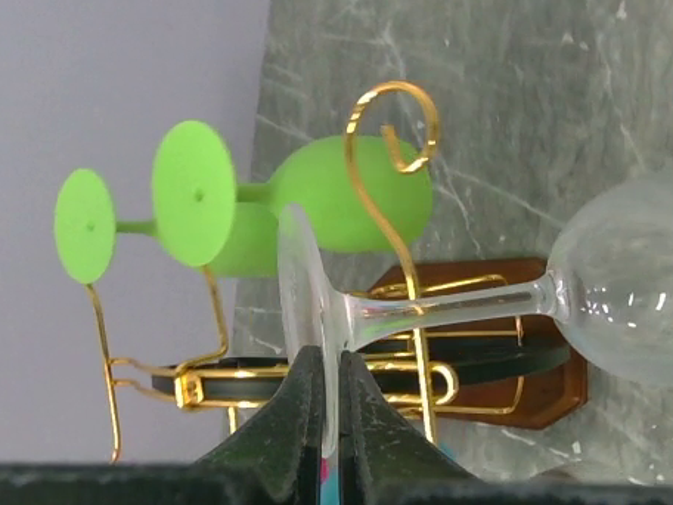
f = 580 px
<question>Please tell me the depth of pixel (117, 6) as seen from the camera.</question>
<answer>About 595 mm.</answer>
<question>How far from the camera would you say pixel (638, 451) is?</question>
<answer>About 406 mm.</answer>
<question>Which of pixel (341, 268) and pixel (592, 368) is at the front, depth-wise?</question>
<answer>Pixel (592, 368).</answer>
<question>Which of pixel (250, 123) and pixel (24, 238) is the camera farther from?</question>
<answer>Pixel (250, 123).</answer>
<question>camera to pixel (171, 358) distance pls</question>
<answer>About 692 mm.</answer>
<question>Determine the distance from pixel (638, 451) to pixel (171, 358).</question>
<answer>About 506 mm.</answer>
